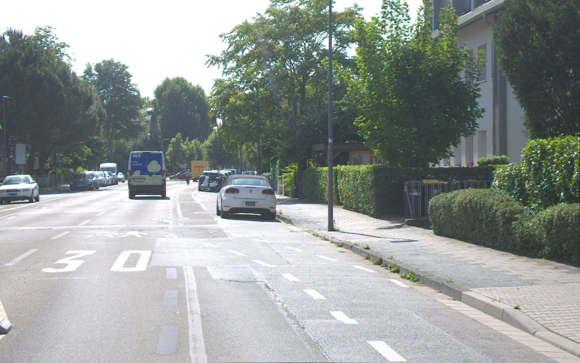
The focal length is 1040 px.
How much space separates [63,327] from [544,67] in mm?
14562

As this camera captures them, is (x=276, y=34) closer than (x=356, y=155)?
No

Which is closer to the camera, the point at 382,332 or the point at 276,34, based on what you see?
the point at 382,332

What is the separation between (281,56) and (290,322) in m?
39.5

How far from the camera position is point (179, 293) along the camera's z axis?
13433mm

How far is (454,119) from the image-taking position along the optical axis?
30526 mm

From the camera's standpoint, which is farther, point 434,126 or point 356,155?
point 356,155

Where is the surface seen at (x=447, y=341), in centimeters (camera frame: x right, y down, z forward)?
(153, 155, 988)

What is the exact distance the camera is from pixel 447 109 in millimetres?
30343

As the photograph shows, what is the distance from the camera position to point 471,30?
37.2m

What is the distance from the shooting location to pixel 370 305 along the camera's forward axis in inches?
485

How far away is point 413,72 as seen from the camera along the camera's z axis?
30522 mm

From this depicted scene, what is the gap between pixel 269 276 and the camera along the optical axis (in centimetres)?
1566

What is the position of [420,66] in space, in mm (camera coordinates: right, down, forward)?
(3918, -3267, 30578)

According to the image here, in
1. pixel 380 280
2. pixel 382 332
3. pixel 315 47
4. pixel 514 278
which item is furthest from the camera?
pixel 315 47

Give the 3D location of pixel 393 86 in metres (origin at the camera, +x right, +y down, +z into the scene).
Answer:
(3.08, -2.64, 30.16)

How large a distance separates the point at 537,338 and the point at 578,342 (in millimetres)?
511

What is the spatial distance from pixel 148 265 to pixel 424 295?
5383 mm

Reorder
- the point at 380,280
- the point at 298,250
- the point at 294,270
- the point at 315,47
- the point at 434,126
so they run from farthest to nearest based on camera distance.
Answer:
the point at 315,47 > the point at 434,126 > the point at 298,250 > the point at 294,270 > the point at 380,280

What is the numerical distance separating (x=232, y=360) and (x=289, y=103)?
45.7 meters

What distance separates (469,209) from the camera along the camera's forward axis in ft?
66.3

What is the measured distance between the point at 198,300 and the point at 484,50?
26800mm

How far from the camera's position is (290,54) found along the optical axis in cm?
4989
